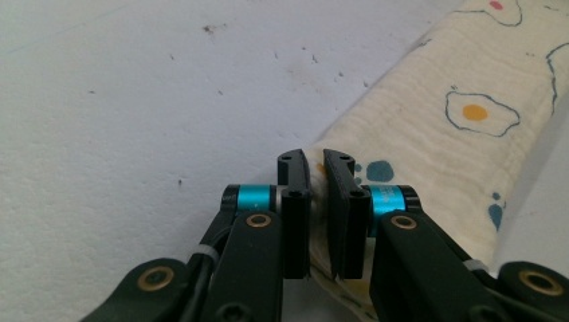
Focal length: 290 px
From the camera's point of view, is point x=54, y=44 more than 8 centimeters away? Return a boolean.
true
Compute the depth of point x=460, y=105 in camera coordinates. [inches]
4.9 inches, roughly.
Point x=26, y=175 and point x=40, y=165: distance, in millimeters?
Straight line: 5 millimeters.
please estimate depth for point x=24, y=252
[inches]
Approximately 3.7 inches.
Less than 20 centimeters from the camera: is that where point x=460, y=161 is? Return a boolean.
true
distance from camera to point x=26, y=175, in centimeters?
Close to 10.6 centimeters.
